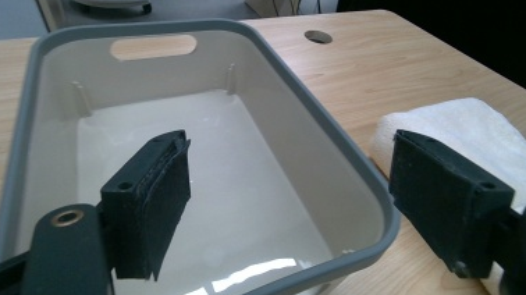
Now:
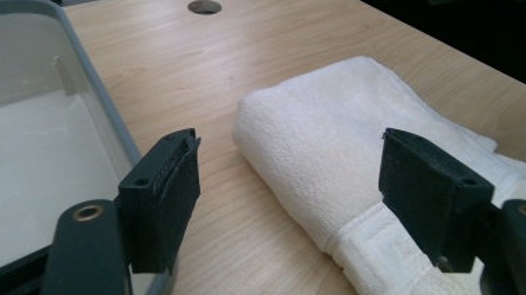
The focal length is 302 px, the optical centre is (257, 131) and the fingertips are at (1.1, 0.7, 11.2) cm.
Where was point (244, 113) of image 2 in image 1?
[387, 129]
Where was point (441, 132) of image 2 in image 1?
out of view
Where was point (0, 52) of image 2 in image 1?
[198, 55]
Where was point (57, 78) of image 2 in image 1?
[227, 80]
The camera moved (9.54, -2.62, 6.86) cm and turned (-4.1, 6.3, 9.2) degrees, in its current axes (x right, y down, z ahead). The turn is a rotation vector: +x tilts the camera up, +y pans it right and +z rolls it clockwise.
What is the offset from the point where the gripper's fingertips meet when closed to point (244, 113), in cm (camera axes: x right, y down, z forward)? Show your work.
Same point in image 1: (387, 129)
Lens distortion: small
Corrected for the turn = (387, 129) rotated by (4.1, -6.3, -9.2) degrees = (346, 90)
Parallax in x = 346 − 244 = 102 px
Pixels from centre = 346 − 257 = 89 px
Depth = (focal length × move right − pixels from centre × move ahead) / parallax = (302 × 9.54 − 89 × 6.86) / 102 = (2881.08 − 610.54) / 102 = 2270.54 / 102 = 22.3 cm
Right of the camera = (x − centre x) × depth / focal length = (244 − 257) × 22.3 / 302 = -1.0 cm
Down from the camera = (y − centre y) × depth / focal length = (113 − 131) × 22.3 / 302 = -1.3 cm
Offset = (right, down, depth) − fingertips = (-1.0, -1.3, 22.3) − (1.1, 0.7, 11.2) = (-2.1, -2.0, 11.1) cm
Between the fingers? no
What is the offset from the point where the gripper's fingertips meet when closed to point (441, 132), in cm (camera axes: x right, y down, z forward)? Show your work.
Same point in image 1: out of view, so can't triangulate
Depth ≈ 23.3 cm
Right of the camera = (x − centre x) × depth / focal length = (441 − 257) × 23.3 / 302 = 14.2 cm
Down from the camera = (y − centre y) × depth / focal length = (132 − 131) × 23.3 / 302 = 0.1 cm
Offset = (right, down, depth) − fingertips = (14.2, 0.1, 23.3) − (1.1, 0.7, 11.2) = (13.1, -0.6, 12.1) cm
Between the fingers? no
